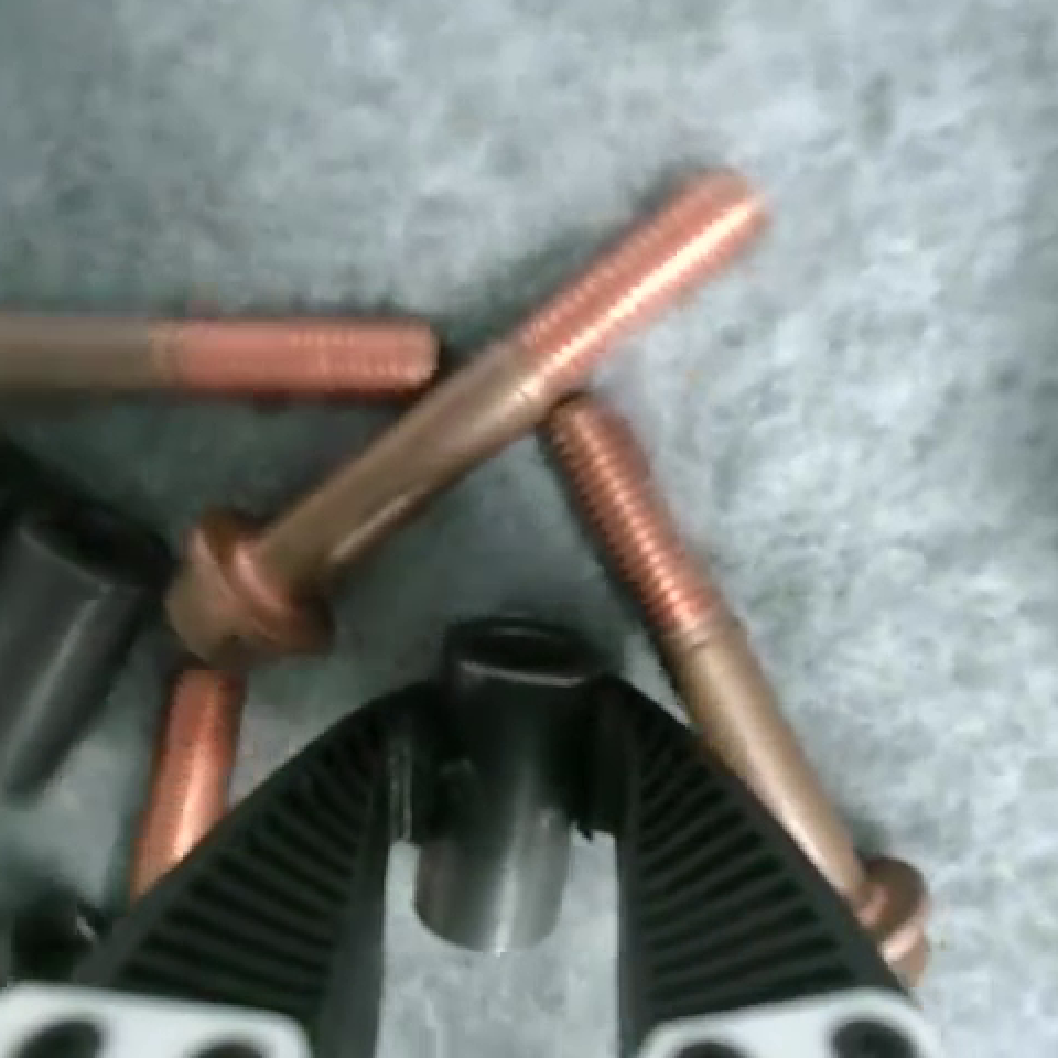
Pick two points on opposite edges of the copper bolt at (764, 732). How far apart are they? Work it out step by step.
Physical size ≈ 8.1 cm
Edge pixels: (555, 411), (920, 973)
Apparent size = √((920 - 555)² + (973 - 411)²) = 670 px
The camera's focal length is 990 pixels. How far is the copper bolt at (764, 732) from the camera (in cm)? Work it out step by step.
Distance from the camera = focal length × physical size / apparent size = 990 × 8.1 / 670 = 12.0 cm
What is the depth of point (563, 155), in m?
0.106
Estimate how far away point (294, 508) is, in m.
0.113
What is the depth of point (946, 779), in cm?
12.2
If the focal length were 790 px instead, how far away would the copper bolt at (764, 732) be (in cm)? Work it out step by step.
Distance from the camera = focal length × physical size / apparent size = 790 × 8.1 / 670 = 9.6 cm
